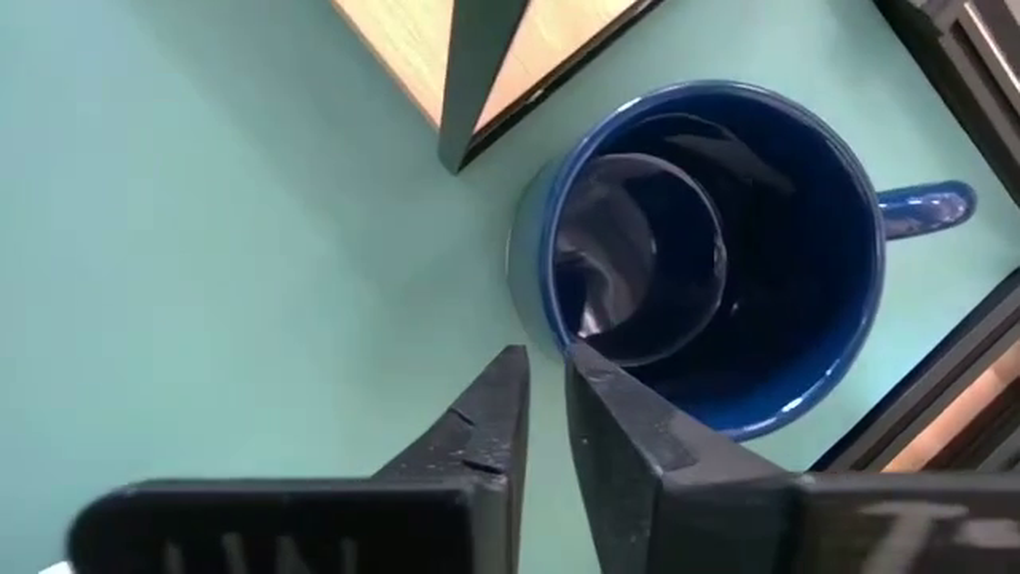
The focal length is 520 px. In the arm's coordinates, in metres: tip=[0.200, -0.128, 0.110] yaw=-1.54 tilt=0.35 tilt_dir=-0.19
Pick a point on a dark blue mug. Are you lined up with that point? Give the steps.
Dark blue mug: pixel (706, 224)
Where the gripper would land: (508, 322)
Offset right in the image ≈ 0.077 m
Offset up in the image ≈ 0.042 m
Image right, in the arm's axes = (cos(yaw), sin(yaw)) = (cos(-1.54), sin(-1.54)) = (0.031, -1.000)
Image up, in the arm's axes = (-sin(yaw), cos(yaw)) = (1.000, 0.031)
Move = offset right × image right + offset up × image up = 0.077 × (0.031, -1.000) + 0.042 × (1.000, 0.031) = (0.044, -0.076) m
New position = tip + move = (0.200, -0.128) + (0.044, -0.076) = (0.244, -0.204) m
Distance to move = √(0.044² + (-0.076)²) = 0.088 m
Lined up (within 0.02 m)? 0.088 ≥ 0.02, so no
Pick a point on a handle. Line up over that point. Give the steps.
Handle: pixel (926, 208)
Where the gripper would land: (508, 322)
Offset right in the image ≈ 0.146 m
Offset up in the image ≈ 0.046 m
Image right, in the arm's axes = (cos(yaw), sin(yaw)) = (cos(-1.54), sin(-1.54)) = (0.031, -1.000)
Image up, in the arm's axes = (-sin(yaw), cos(yaw)) = (1.000, 0.031)
Move = offset right × image right + offset up × image up = 0.146 × (0.031, -1.000) + 0.046 × (1.000, 0.031) = (0.051, -0.145) m
New position = tip + move = (0.200, -0.128) + (0.051, -0.145) = (0.251, -0.273) m
Distance to move = √(0.051² + (-0.145)²) = 0.154 m
Lined up already (within 0.02 m)? 0.154 ≥ 0.02, so no
